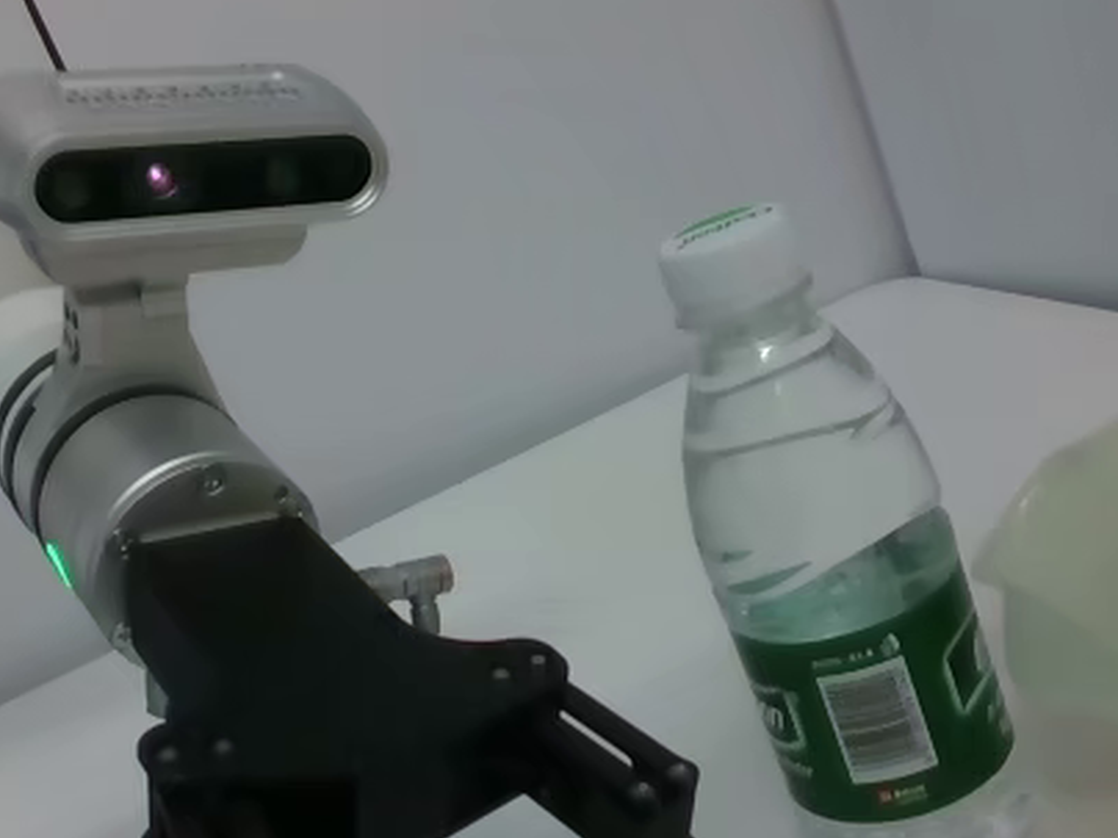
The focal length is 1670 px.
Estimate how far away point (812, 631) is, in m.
0.395
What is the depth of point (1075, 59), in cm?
70.0
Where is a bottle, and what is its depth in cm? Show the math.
Pixel: (809, 479)
Endpoints: (717, 594), (948, 517)
Apparent size = √((948 − 717)² + (594 − 517)²) = 243 px
Physical size ≈ 5.8 cm
Distance from the camera = focal length × physical size ÷ apparent size = 1670 × 5.8 ÷ 243 = 39.9 cm
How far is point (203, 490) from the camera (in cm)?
36.9
